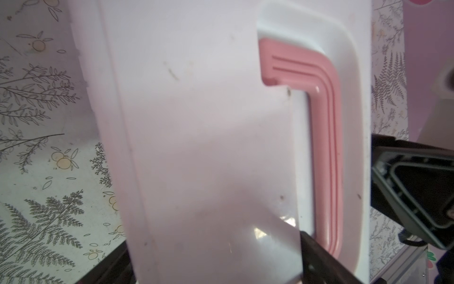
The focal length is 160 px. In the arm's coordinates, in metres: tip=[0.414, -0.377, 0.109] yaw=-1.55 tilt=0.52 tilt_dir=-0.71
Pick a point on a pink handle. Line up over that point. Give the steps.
Pink handle: at (297, 67)
Spot straight below the gripper: (188, 186)
Offset right in the picture ≈ 0.026 m
Offset up in the picture ≈ 0.085 m
Picture right, in the arm's axes = (cos(yaw), sin(yaw)) = (cos(-1.55), sin(-1.55)) = (0.021, -1.000)
Picture up, in the arm's axes = (-sin(yaw), cos(yaw)) = (1.000, 0.021)
Move = offset right × picture right + offset up × picture up = 0.026 × (0.021, -1.000) + 0.085 × (1.000, 0.021) = (0.086, -0.024) m
New position = tip + move = (0.414, -0.377) + (0.086, -0.024) = (0.500, -0.401) m
Distance to move = √(0.086² + (-0.024)²) = 0.089 m
Already lined up (within 0.02 m)? 0.089 ≥ 0.02, so no
